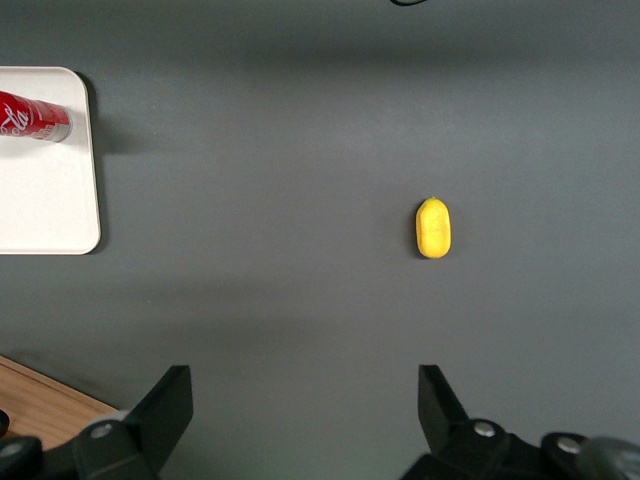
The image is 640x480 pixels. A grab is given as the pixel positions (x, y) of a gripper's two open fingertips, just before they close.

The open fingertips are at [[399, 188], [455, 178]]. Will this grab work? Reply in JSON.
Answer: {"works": false, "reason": "misses"}

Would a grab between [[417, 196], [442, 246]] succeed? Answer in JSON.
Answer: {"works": false, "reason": "finger_hits_object"}

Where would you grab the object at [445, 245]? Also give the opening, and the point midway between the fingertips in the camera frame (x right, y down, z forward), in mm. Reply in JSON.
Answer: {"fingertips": [[408, 229], [452, 225]], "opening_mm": 63, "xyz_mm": [153, -19, 555]}

